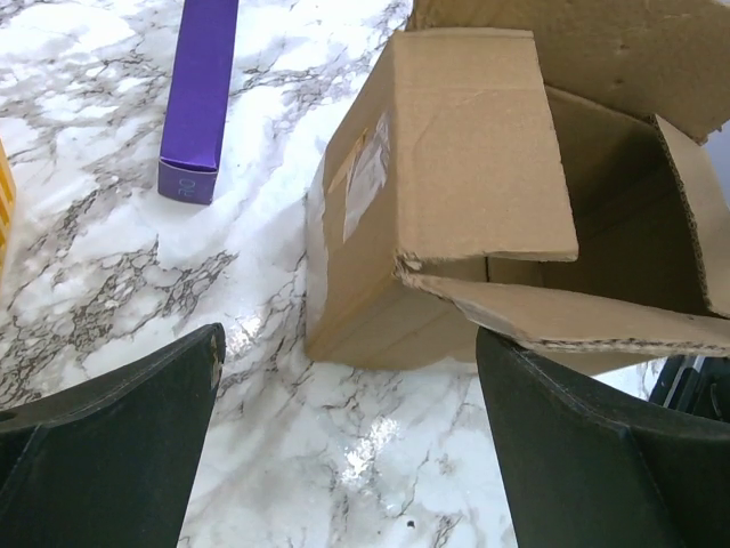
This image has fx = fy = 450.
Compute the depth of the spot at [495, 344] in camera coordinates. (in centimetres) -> 12.8 cm.
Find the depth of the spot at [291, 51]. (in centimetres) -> That's 42.6 cm.
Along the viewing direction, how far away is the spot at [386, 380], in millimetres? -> The camera is 359 mm from the spot at [386, 380].
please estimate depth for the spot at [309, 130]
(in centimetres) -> 40.5 cm or so.
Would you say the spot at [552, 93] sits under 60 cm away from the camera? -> Yes.
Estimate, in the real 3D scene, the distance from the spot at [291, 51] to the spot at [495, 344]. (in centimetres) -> Somewhere around 39.6 cm.
